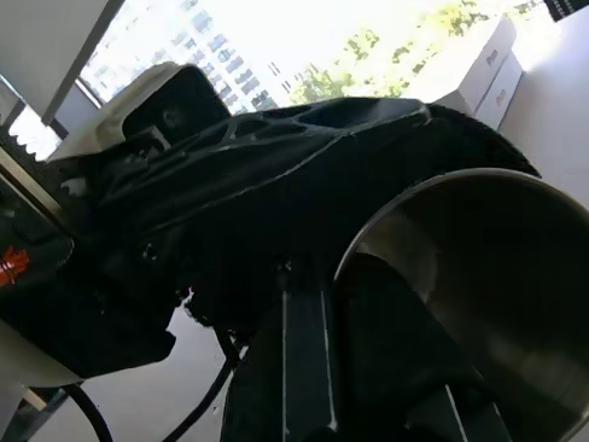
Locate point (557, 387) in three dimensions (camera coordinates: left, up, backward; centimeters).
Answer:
(-5.6, -3.5, -10.1)

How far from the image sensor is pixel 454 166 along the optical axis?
9.5 centimetres

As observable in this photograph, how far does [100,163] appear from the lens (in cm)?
12.9

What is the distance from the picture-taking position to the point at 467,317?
5.01 inches

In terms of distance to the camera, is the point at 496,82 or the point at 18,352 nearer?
the point at 18,352

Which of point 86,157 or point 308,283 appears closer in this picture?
point 308,283

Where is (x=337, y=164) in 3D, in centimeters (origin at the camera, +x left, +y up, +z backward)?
(-0.7, 1.0, -8.3)

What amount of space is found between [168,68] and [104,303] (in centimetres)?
8.3

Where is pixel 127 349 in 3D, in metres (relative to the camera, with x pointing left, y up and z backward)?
(0.040, -0.031, -0.112)

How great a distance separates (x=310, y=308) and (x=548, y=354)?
0.068 metres

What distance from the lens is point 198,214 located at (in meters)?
0.092

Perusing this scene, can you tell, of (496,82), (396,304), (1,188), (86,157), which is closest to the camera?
(396,304)

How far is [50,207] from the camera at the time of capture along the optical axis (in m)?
0.101

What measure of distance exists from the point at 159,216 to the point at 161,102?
0.062m

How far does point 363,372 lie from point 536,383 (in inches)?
2.59

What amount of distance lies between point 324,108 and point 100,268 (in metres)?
0.059

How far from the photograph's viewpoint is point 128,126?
0.470 feet

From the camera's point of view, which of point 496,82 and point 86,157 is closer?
point 86,157

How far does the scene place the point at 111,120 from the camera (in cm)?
14.1

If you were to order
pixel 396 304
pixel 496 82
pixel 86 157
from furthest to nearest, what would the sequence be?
pixel 496 82, pixel 86 157, pixel 396 304

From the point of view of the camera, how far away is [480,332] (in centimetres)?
12.2

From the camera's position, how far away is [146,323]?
10.9 cm

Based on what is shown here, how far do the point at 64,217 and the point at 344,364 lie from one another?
71 mm
